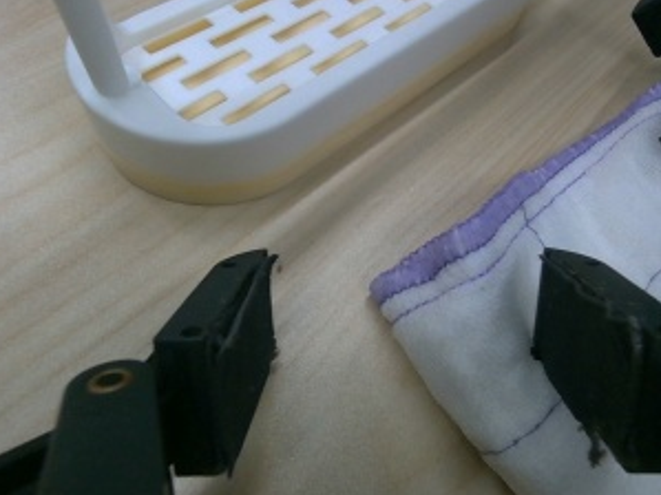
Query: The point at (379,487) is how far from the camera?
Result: Approximately 99 mm.
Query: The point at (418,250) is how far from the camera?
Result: Approximately 121 mm.
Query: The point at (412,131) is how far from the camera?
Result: Approximately 147 mm.
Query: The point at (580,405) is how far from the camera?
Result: Approximately 75 mm.
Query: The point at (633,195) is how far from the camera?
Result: Approximately 120 mm.
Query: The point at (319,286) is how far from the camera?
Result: Approximately 120 mm.
